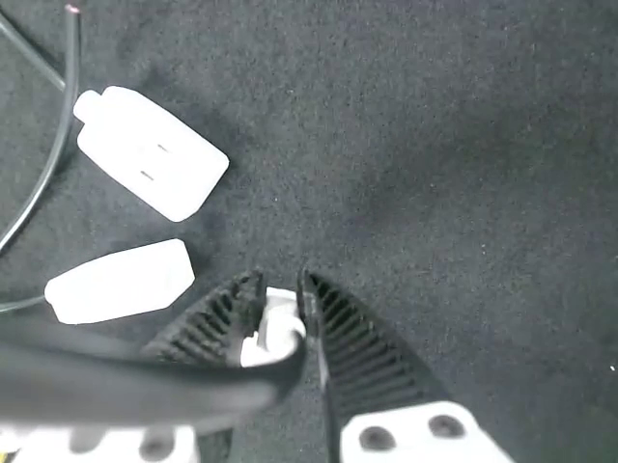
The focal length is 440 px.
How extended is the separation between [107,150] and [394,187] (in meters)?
0.11

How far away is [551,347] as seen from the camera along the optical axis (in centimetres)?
18.9

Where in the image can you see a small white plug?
[275, 333]

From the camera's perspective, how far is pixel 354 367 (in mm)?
92

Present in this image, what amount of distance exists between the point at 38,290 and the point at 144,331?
0.168 ft

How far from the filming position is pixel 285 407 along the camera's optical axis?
203 mm

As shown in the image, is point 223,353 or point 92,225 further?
point 92,225

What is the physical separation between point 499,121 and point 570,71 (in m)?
0.03

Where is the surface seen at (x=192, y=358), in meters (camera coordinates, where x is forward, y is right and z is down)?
(0.095, -0.024, 0.029)

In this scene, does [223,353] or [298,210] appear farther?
[298,210]

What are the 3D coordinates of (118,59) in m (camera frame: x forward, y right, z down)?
(0.173, -0.073, -0.065)

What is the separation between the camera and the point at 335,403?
84 mm

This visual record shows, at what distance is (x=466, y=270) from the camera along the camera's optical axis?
0.601ft

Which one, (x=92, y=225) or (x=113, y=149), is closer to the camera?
(x=113, y=149)

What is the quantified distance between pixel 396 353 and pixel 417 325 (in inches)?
3.97

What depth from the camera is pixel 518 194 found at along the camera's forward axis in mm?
175

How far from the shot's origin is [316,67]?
0.554 feet

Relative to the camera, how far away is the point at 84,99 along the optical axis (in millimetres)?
167
